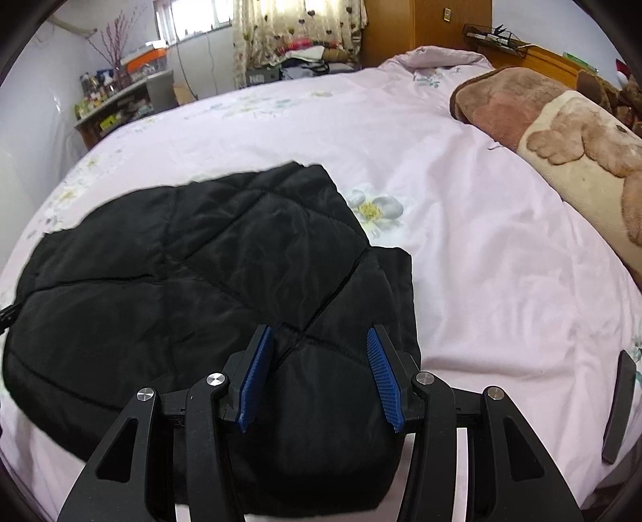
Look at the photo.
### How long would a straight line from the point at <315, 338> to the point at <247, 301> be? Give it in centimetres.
4.3 cm.

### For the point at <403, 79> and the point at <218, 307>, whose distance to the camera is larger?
The point at <403, 79>.

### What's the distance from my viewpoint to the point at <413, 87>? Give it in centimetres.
64.8 cm.

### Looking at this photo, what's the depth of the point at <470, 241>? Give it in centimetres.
23.3 cm.

